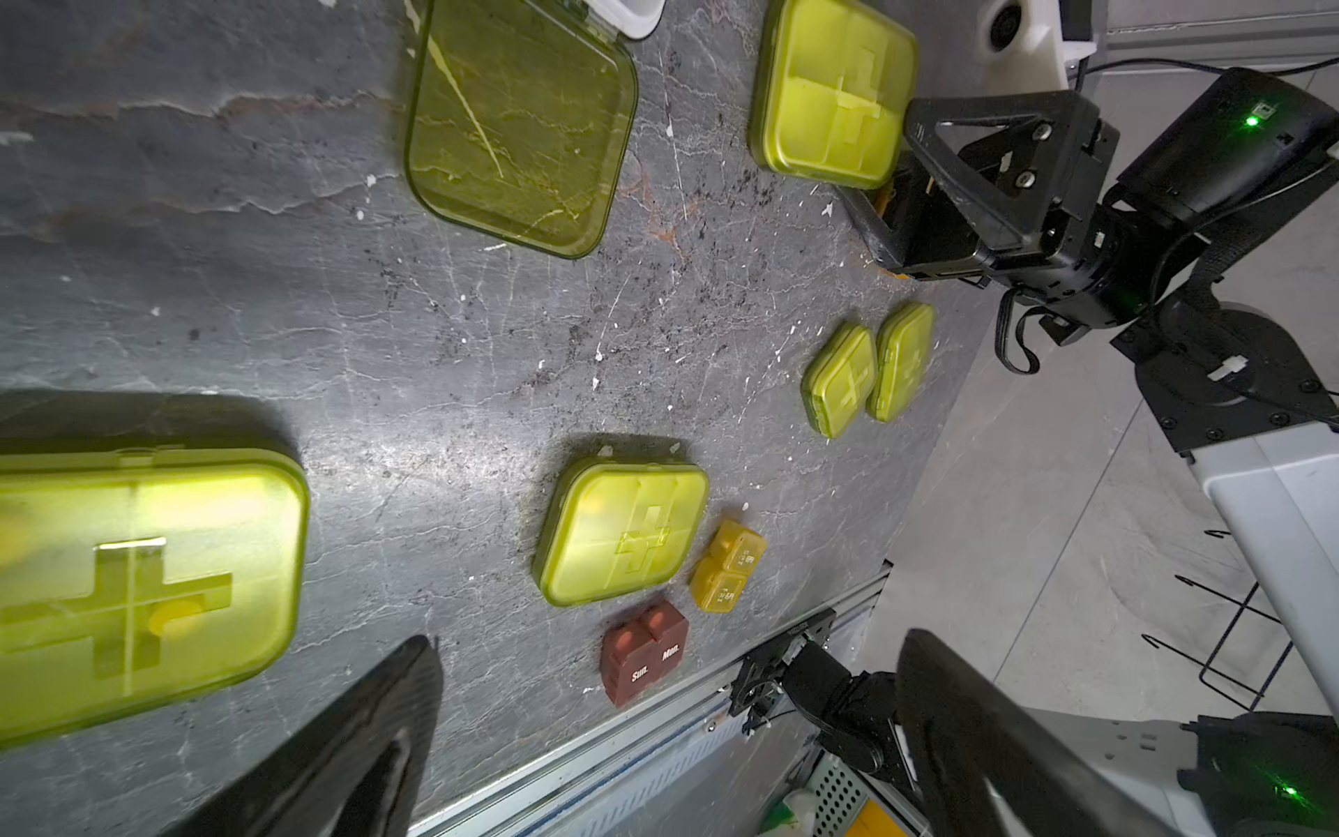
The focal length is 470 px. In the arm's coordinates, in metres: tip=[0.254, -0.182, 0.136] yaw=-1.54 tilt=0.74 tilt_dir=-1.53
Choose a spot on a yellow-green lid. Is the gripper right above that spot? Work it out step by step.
Yellow-green lid: pixel (150, 545)
Spot straight below the gripper: (447, 430)
Gap right in the image ~ -0.076 m
Gap up in the image ~ 0.006 m, ignoring height (the point only appears below the landing spot because of the viewpoint)
Image right, in the arm's axes = (cos(yaw), sin(yaw)) = (cos(-1.54), sin(-1.54)) = (0.031, -1.000)
Image up, in the arm's axes = (-sin(yaw), cos(yaw)) = (1.000, 0.031)
Move = gap right * image right + gap up * image up = -0.076 * (0.031, -1.000) + 0.006 * (1.000, 0.031) = (0.004, 0.076) m
Target = tip + move = (0.254, -0.182) + (0.004, 0.076) = (0.258, -0.106) m
Distance to move = sqrt(0.004**2 + 0.076**2) = 0.076 m
Lined up (within 0.02 m)? 0.076 >= 0.02, so no
